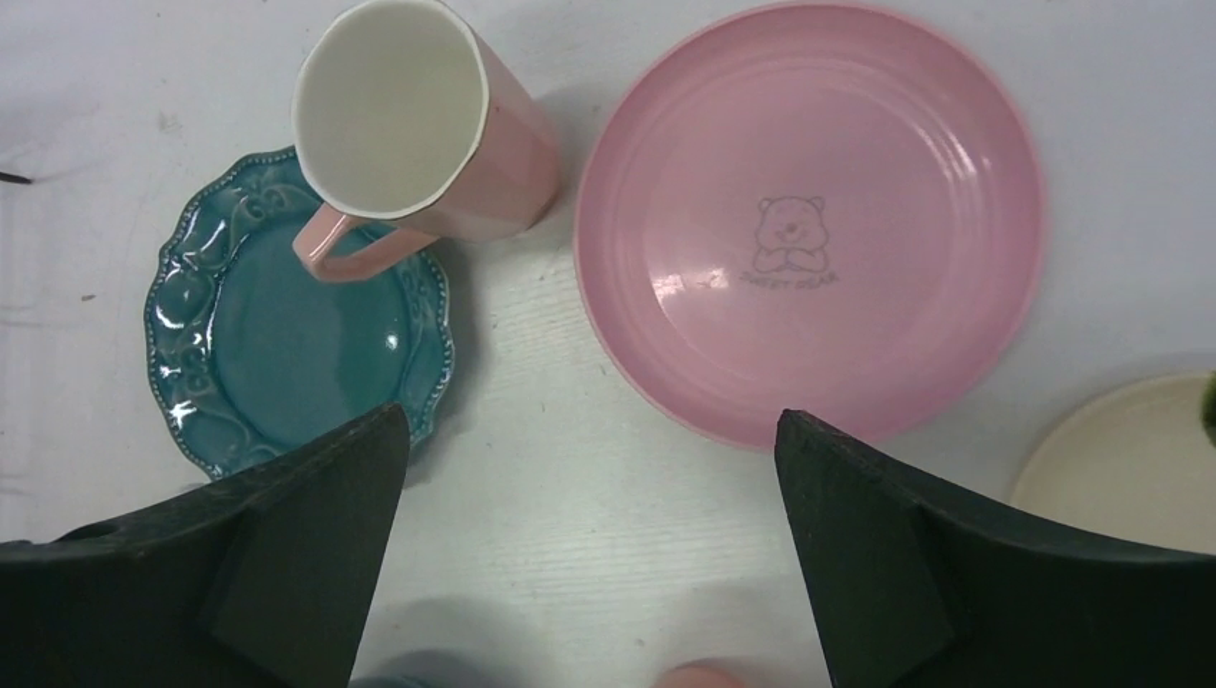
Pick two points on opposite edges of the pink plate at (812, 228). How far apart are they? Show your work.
Physical size ~ 19.8 cm
Edge pixels: (575, 239), (1043, 208)
Apparent size = sqrt((1043 - 575)**2 + (239 - 208)**2) = 469 px
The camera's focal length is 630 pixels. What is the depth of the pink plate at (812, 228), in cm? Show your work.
Depth = focal length * physical size / apparent size = 630 * 19.8 / 469 = 26.6 cm
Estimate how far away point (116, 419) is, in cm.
40.5
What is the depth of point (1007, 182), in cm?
25.8
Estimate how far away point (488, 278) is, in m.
0.337
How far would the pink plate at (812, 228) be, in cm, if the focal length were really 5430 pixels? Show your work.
Depth = focal length * physical size / apparent size = 5430 * 19.8 / 469 = 229.2 cm
